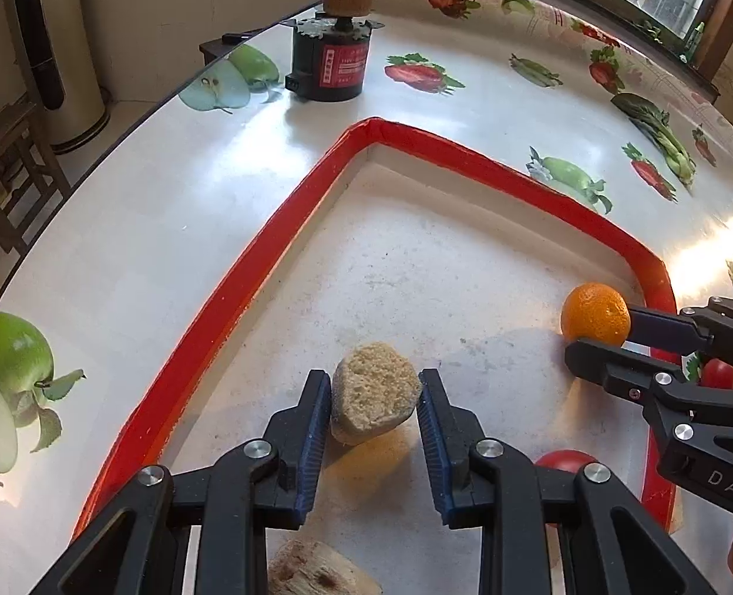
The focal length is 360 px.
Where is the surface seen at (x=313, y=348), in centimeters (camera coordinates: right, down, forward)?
(-2.1, 2.0, 14.3)

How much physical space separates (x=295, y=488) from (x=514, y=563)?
0.05m

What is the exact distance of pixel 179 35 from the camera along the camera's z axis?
43.11 inches

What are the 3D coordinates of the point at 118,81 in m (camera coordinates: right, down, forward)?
(-1.293, -1.104, 1.291)

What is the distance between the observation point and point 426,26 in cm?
38.0

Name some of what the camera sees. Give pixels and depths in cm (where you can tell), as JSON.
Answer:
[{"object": "tan rough chunk", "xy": [376, 401], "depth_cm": 10.3}, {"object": "red-rimmed white tray", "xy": [249, 284], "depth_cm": 13.3}, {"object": "red tomato", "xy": [567, 457], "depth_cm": 11.0}, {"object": "orange", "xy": [596, 314], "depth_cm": 13.3}, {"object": "red fruit", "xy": [719, 373]}]

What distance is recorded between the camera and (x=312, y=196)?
0.516 feet

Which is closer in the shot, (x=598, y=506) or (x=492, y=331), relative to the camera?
(x=598, y=506)

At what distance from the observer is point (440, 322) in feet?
0.52

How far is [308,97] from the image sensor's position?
0.24 metres

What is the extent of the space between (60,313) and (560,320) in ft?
0.80

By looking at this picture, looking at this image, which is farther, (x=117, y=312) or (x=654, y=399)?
(x=117, y=312)

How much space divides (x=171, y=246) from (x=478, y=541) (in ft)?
0.61

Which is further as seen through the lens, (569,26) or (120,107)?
(120,107)

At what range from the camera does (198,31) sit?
1086mm

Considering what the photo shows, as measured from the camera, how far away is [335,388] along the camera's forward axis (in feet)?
0.35

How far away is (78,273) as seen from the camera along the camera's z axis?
131mm

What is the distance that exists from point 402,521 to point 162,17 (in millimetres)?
1786
